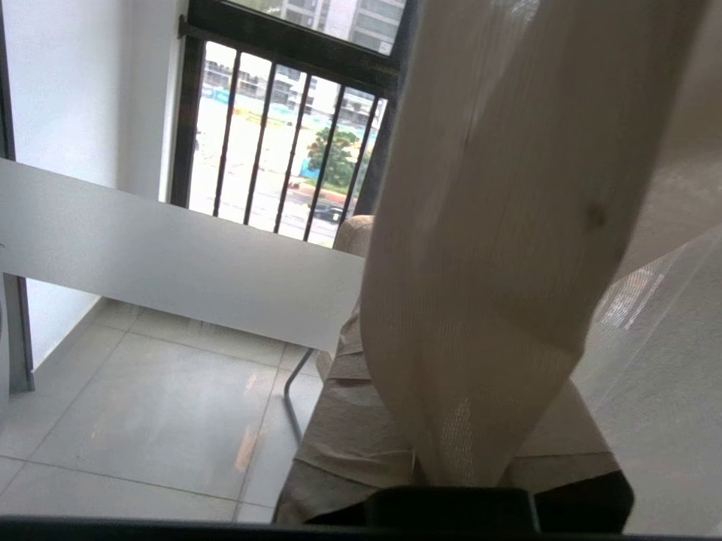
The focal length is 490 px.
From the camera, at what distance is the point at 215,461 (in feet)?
5.093

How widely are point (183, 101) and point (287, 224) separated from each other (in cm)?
59.0

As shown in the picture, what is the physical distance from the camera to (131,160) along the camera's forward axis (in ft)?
5.999

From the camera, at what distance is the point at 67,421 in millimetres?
1544

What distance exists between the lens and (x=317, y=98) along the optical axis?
1782mm

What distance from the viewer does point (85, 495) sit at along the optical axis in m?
1.376

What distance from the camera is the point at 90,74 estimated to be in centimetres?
146.7

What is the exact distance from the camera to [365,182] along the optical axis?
6.373ft

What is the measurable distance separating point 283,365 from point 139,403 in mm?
525

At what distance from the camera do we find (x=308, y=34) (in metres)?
1.697

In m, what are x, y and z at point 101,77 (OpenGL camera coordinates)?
(-0.774, 0.583, -1.531)

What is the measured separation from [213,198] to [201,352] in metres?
0.610

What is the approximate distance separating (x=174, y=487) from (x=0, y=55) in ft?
3.847

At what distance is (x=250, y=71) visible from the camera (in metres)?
1.751

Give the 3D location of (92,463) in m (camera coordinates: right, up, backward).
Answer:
(-0.768, -0.556, -1.456)

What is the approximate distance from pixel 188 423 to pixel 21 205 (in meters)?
1.513

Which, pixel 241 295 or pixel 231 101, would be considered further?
pixel 231 101

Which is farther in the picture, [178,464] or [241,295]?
[178,464]

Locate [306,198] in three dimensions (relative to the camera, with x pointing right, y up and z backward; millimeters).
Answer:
(-211, 287, -1995)

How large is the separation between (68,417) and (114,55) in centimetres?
112.0

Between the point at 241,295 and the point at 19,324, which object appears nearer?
the point at 241,295
